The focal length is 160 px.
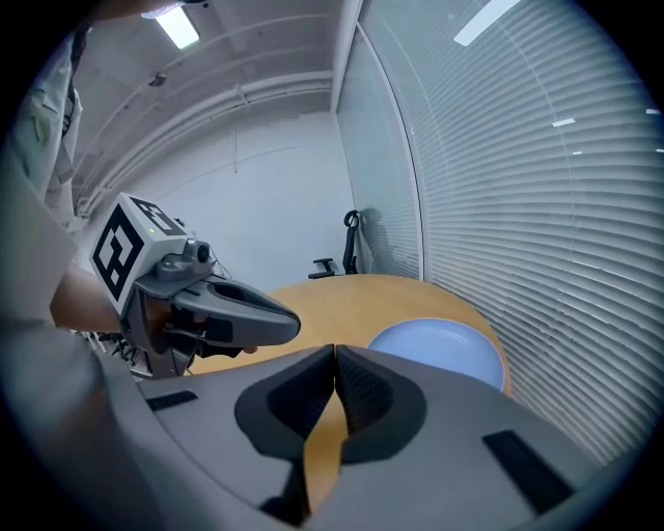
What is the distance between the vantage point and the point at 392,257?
1107mm

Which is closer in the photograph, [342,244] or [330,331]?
[330,331]

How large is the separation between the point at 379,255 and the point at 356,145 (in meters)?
1.071

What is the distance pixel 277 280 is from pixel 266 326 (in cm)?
209.4

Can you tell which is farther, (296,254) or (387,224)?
(296,254)

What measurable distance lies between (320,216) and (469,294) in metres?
1.769

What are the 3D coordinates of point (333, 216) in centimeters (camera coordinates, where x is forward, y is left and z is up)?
(192.6, -0.3, 63.5)

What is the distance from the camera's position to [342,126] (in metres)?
1.467

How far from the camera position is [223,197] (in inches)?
69.90

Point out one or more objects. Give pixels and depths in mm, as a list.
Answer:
- plate (441, 348): 278 mm

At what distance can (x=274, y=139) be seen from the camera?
5.549 ft

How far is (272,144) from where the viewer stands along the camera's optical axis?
1704 mm

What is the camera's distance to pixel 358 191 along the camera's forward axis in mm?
1561

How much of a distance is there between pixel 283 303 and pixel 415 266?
0.718 metres

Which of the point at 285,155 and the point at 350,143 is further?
the point at 285,155

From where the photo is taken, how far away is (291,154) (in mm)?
1745

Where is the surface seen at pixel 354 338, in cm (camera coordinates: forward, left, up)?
(40.2, -5.7, -19.6)

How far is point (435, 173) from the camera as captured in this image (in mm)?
508
